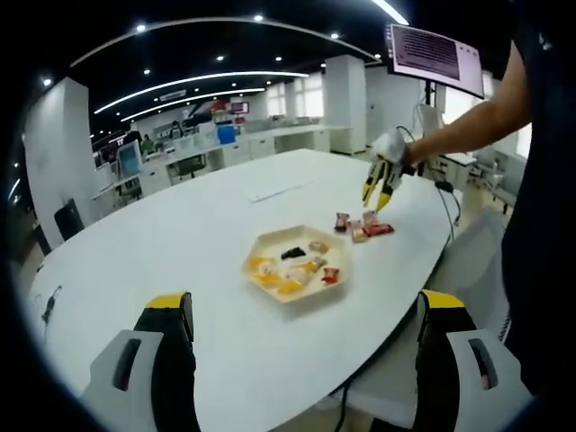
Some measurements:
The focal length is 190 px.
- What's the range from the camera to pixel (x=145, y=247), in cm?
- 45.2 centimeters.
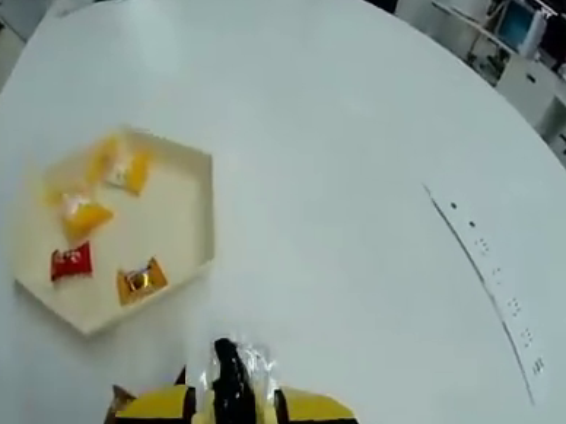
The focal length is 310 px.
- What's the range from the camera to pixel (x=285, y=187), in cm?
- 32.4 centimeters.
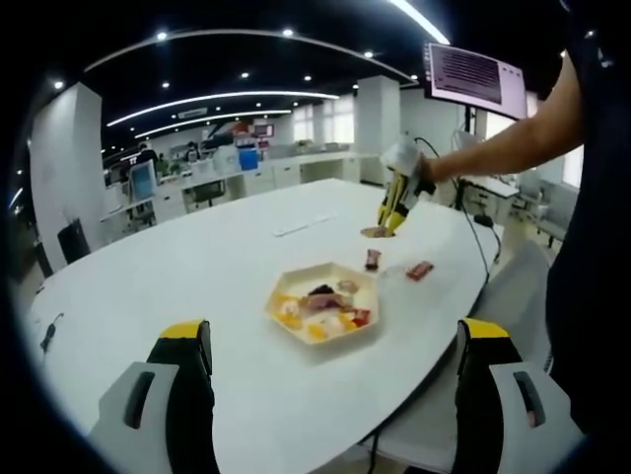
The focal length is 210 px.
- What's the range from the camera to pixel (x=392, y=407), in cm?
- 20.1 centimeters.
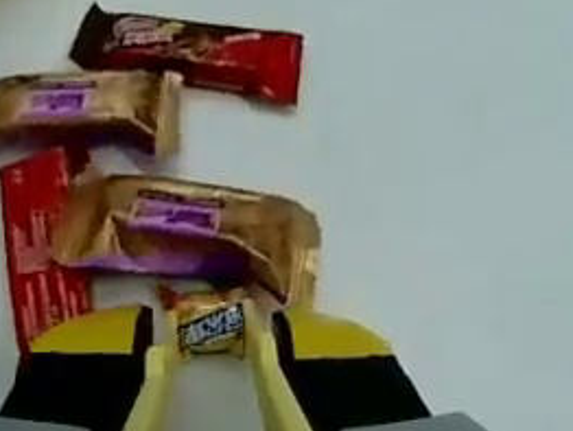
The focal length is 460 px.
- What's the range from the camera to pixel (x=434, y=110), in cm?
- 19.3 centimeters.
